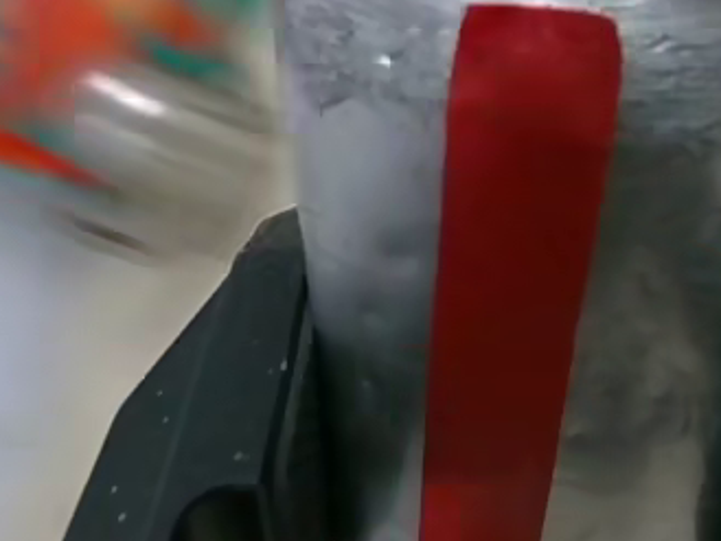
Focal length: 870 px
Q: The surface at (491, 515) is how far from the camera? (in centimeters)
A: 6.7
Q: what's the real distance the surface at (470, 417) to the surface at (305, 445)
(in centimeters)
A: 1.4
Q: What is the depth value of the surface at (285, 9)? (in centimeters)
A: 6.5
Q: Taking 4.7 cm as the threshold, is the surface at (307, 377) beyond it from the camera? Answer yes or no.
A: Yes.
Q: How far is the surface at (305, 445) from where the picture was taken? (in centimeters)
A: 6.9
